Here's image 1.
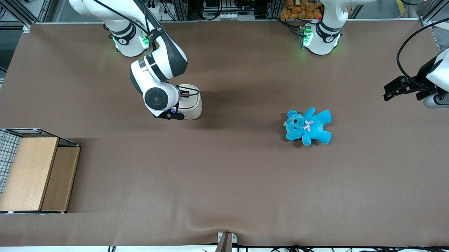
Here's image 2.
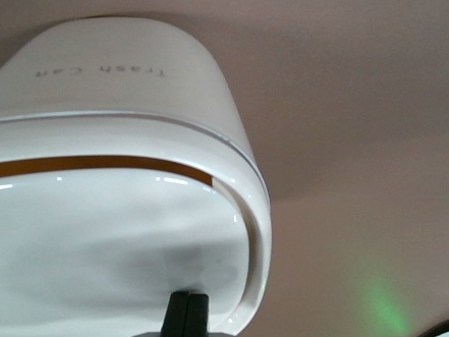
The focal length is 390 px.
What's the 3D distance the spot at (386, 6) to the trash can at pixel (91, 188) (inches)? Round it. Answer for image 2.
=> 8
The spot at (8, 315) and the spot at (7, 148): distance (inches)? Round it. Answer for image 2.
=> 3
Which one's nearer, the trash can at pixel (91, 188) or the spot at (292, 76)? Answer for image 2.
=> trash can at pixel (91, 188)
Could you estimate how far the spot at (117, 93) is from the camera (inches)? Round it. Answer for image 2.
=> 5
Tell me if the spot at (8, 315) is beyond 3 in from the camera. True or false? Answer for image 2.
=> True
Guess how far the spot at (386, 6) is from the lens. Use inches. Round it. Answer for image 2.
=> 9
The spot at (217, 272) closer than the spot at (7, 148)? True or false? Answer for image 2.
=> False
